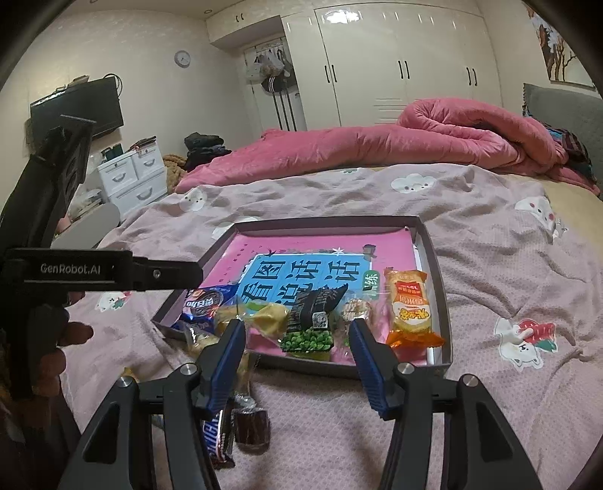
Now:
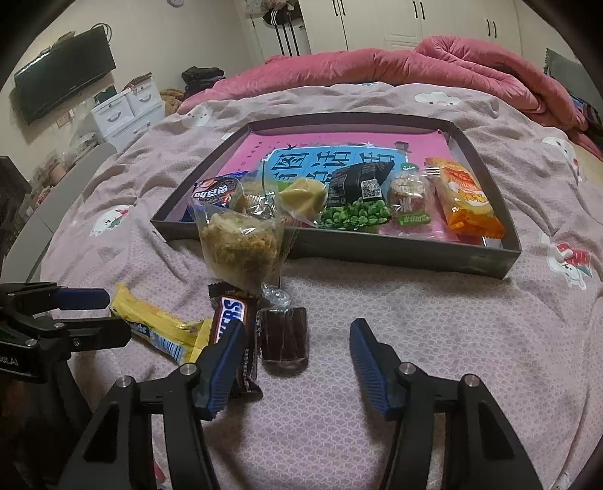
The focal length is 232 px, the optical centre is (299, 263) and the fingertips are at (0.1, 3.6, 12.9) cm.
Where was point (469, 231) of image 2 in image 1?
[408, 345]
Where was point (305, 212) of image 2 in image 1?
[271, 333]
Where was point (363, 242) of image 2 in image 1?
[310, 364]
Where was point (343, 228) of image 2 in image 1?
[299, 350]
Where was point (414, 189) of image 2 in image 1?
[359, 314]
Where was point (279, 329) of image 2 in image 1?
[246, 426]
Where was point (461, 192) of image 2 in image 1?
[404, 311]
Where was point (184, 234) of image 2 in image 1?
[179, 338]
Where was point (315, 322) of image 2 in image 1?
[275, 418]
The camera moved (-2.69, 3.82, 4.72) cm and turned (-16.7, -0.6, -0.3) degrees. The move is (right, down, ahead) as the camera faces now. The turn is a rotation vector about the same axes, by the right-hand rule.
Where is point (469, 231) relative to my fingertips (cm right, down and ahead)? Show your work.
In image 1: (408, 345)
Lens distortion: too large to triangulate
Depth ≈ 12.3 cm
Right of the camera ≈ 11.3 cm
Down from the camera ≈ -2.2 cm
From the fingertips = (right, down, depth) - fingertips = (11.3, -2.2, 12.3) - (0.1, 3.6, 12.9) = (11.2, -5.8, -0.6) cm
Between the fingers? no
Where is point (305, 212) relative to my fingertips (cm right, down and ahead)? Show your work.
In image 1: (271, 333)
Lens distortion: too large to triangulate
Depth ≈ 16.1 cm
Right of the camera = (x - centre x) * depth / focal length = (305 - 299) * 16.1 / 232 = 0.4 cm
Down from the camera = (y - centre y) * depth / focal length = (212 - 263) * 16.1 / 232 = -3.5 cm
From the fingertips = (right, down, depth) - fingertips = (0.4, -3.5, 16.1) - (0.1, 3.6, 12.9) = (0.3, -7.1, 3.2) cm
Between the fingers? no
